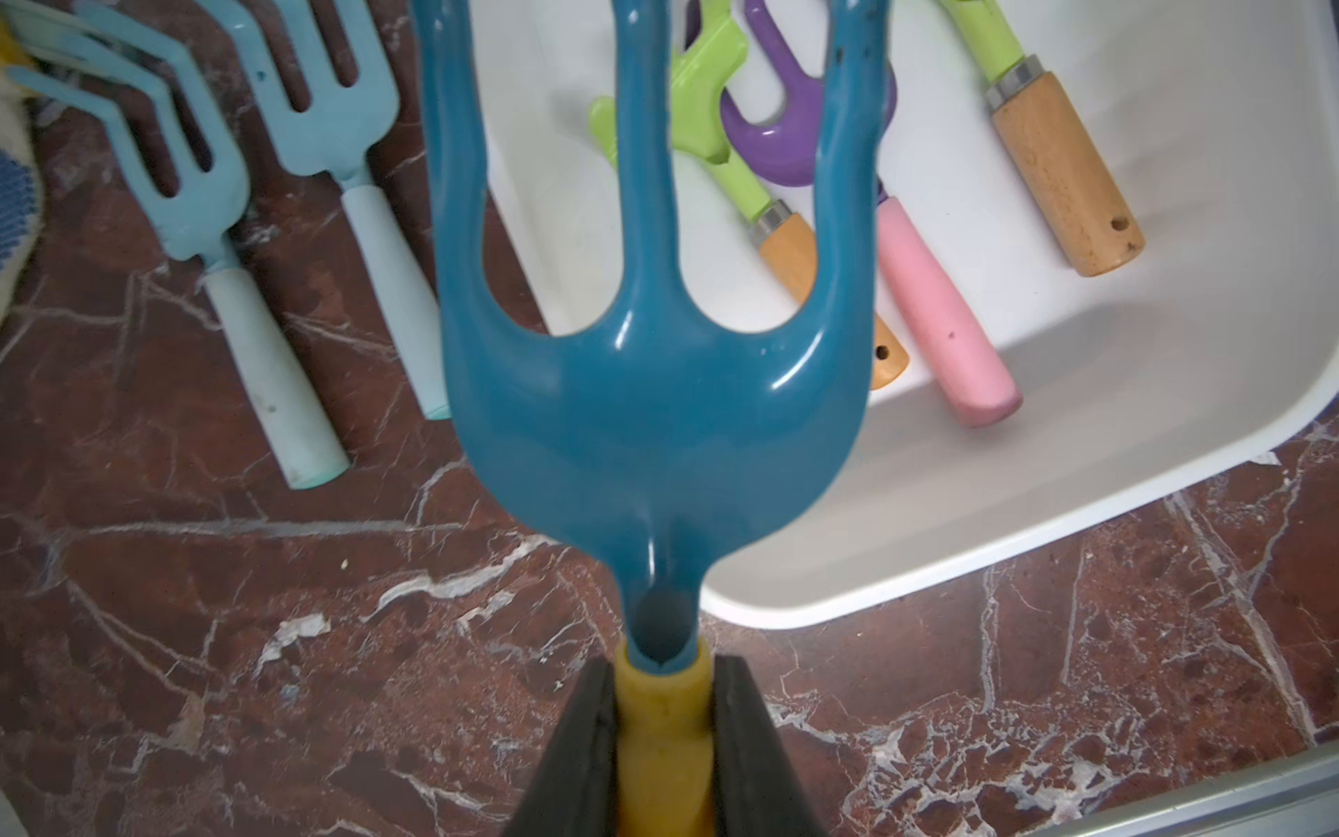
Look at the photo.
Prompt: Should a rope on the pink handle located at (978,385) be pulled rightwards to centre it in the frame?
Response: no

Prompt: If a hand at the photo's centre reaches for the wooden handle located at (1039,123), does it go left or right?
Response: right

Prompt: Suppose the wooden handle located at (1039,123) gets bumped leftward in the photo. Does that move it toward the centre?
Response: yes

Prompt: In standard image coordinates, is the x value of the pink handle located at (978,385) less than half the image width?
Response: no

